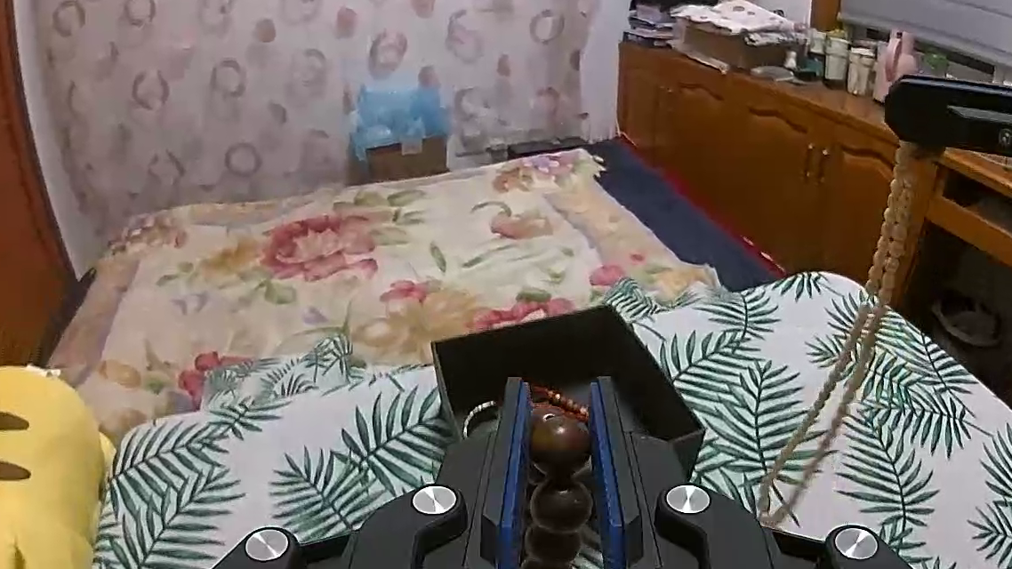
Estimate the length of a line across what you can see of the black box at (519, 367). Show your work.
Physical size: about 15.8 cm
Endpoints: (432, 352), (680, 396)
Size in pixels = sqrt((680 - 432)^2 + (396 - 352)^2) = 252 px
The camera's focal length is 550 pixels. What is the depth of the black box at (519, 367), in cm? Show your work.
Distance from the camera = focal length * physical size / size in pixels = 550 * 15.8 / 252 = 34.5 cm
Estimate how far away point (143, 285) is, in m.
0.894
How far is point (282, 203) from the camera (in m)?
1.301
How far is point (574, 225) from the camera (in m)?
1.239
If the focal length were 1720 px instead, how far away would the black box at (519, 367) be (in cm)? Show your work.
Distance from the camera = focal length * physical size / size in pixels = 1720 * 15.8 / 252 = 107.8 cm
